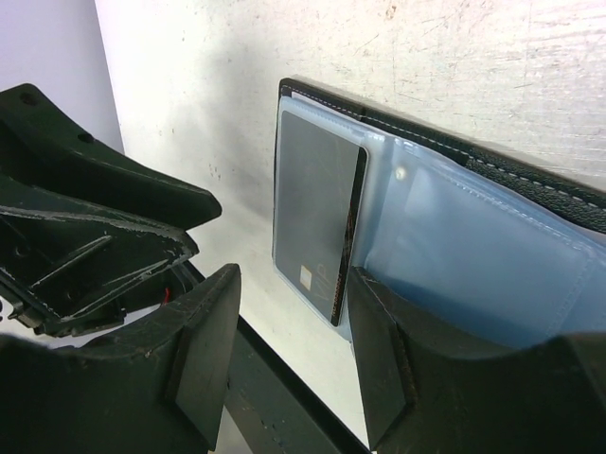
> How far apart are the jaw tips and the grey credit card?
0.043 m
